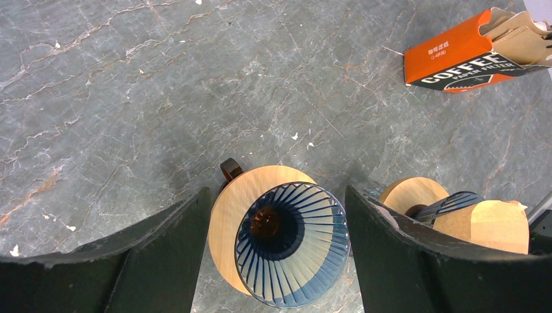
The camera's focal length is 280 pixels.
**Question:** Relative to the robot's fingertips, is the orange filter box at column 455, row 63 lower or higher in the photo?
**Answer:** higher

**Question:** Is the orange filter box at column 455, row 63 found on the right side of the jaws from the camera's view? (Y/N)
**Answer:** Y

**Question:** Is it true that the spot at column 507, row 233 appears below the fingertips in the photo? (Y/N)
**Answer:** Y

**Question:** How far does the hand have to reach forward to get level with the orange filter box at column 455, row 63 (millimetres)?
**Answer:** 256 millimetres

